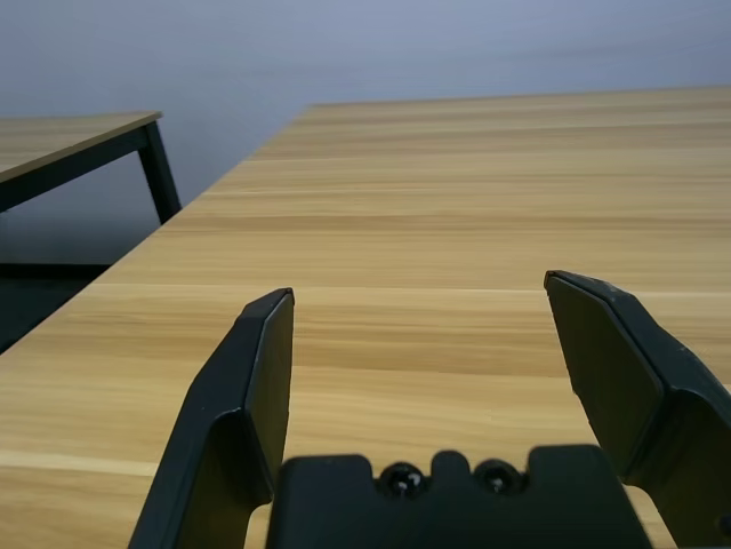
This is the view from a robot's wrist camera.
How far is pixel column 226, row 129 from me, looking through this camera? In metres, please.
Roughly 1.08 metres from the viewpoint.
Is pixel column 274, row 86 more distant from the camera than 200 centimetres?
nope
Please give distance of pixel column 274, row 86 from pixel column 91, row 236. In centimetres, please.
I get 78 centimetres.
